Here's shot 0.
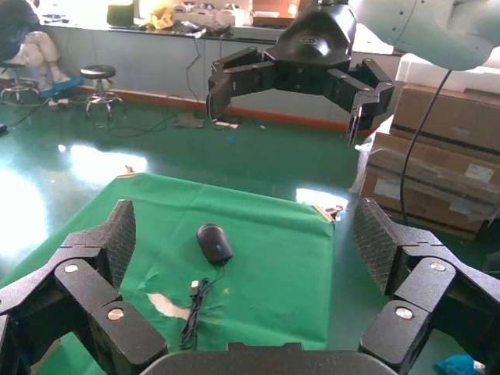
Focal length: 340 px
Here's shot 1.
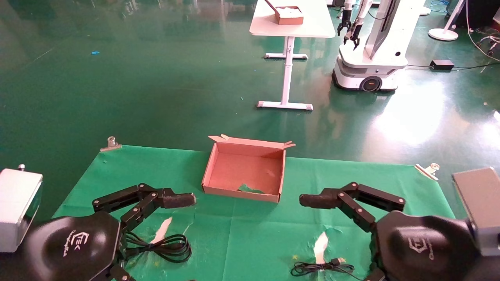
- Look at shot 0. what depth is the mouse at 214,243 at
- 0.709m
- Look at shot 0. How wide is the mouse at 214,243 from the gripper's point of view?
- 0.059m
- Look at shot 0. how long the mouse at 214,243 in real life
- 0.092m
